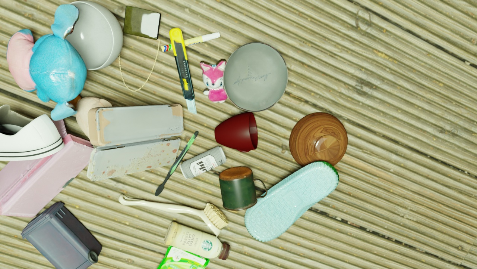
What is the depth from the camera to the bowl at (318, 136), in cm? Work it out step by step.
Edge pixels: (289, 139), (347, 139)
Actual span parallel to the image plane ≈ 14.1 cm
Span in the image = 347 - 289 = 58 px
Focal length ≈ 340 px
Depth = focal length * actual span / span in the image = 340 * 14.1 / 58 = 82.7 cm
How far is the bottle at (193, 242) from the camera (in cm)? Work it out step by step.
Edge pixels: (166, 232), (228, 253)
Actual span parallel to the image plane ≈ 16.3 cm
Span in the image = sqrt((228 - 166)^2 + (253 - 232)^2) = 65 px
Depth = focal length * actual span / span in the image = 340 * 16.3 / 65 = 85.3 cm
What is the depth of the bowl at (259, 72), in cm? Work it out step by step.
Edge pixels: (255, 42), (255, 112)
Actual span parallel to the image plane ≈ 15.7 cm
Span in the image = 112 - 42 = 70 px
Depth = focal length * actual span / span in the image = 340 * 15.7 / 70 = 76.3 cm
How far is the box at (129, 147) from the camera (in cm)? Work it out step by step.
Edge pixels: (88, 130), (183, 130)
Actual span parallel to the image plane ≈ 20.0 cm
Span in the image = 183 - 88 = 95 px
Depth = focal length * actual span / span in the image = 340 * 20.0 / 95 = 71.6 cm
